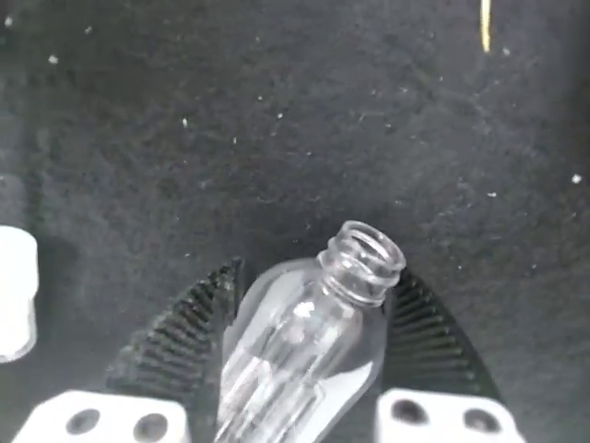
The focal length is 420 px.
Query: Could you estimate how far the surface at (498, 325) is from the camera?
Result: 13.5 centimetres.
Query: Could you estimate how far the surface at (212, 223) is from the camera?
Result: 12.5 centimetres.
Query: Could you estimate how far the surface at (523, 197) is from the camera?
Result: 11.6 centimetres.
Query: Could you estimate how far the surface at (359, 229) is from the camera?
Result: 11.9 centimetres.
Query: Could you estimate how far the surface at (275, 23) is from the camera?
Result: 10.0 centimetres.
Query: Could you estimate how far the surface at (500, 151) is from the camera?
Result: 11.0 centimetres.
